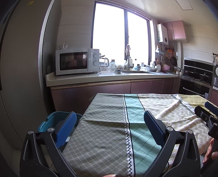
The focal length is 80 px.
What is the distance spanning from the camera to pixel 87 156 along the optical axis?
5.24 inches

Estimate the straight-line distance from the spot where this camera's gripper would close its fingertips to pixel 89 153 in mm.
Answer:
122

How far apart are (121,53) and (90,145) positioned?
1.49 m

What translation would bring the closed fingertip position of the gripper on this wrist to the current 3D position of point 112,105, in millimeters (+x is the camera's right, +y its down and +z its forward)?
(9, 42, 236)

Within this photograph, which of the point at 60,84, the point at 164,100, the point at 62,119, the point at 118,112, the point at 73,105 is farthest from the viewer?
the point at 73,105

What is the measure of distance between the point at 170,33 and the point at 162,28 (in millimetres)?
300

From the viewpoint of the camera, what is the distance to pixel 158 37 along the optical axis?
1.53 m

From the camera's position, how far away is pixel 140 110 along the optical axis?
1.088ft

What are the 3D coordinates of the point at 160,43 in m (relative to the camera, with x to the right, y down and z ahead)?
(1.258, -1.102, 1.587)

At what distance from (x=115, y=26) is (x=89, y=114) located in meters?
1.53

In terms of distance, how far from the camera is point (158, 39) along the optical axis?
1540 mm

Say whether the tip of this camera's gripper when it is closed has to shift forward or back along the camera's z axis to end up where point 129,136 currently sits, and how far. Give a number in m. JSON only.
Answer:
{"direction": "forward", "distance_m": 0.070}

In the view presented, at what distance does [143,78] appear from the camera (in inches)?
33.78

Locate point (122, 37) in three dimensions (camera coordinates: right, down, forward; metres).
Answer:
(0.230, -0.935, 1.340)

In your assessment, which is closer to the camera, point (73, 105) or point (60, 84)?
point (60, 84)

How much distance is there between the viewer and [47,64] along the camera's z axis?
527mm

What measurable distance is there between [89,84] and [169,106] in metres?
0.55

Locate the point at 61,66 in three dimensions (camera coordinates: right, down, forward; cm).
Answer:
(-45.0, -20.1, 67.3)

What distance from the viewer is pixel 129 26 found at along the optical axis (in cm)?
133.5

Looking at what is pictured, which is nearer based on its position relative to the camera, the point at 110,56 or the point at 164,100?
the point at 164,100

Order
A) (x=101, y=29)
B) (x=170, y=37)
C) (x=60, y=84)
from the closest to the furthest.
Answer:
(x=60, y=84)
(x=101, y=29)
(x=170, y=37)

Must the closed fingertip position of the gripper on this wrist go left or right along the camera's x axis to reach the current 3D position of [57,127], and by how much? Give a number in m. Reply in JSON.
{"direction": "left", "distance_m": 0.056}

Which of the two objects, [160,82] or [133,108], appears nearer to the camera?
[133,108]

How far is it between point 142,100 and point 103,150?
1.145 feet

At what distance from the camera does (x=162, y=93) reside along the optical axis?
1.14m

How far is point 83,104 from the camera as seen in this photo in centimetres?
64.9

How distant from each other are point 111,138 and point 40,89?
512 mm
